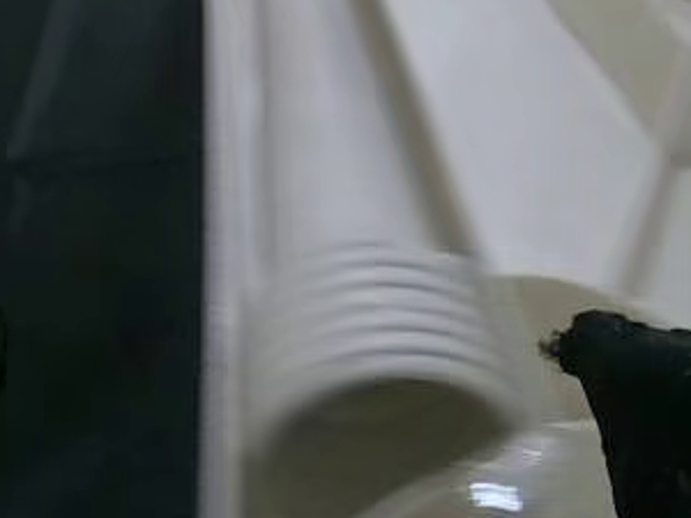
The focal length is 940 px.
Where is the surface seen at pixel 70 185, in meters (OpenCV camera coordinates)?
(-0.087, -0.023, 0.289)

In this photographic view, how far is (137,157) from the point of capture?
298mm

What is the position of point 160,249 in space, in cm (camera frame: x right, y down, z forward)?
(-5.2, -0.2, 26.0)

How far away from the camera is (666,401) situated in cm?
8.9

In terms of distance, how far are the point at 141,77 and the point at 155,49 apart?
0.067 ft

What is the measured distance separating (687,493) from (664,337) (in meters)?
0.01

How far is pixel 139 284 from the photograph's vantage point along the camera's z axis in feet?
0.81

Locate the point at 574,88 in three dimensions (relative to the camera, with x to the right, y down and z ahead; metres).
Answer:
(0.065, -0.049, 0.276)

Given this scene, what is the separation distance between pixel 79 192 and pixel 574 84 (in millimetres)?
151

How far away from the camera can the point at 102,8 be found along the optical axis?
15.31 inches

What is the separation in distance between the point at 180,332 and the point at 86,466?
44 millimetres

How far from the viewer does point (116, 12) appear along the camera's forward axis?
0.38m

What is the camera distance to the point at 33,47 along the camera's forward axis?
36.6cm

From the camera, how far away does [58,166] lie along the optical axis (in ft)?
0.98

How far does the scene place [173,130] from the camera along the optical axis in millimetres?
310

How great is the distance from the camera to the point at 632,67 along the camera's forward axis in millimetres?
270
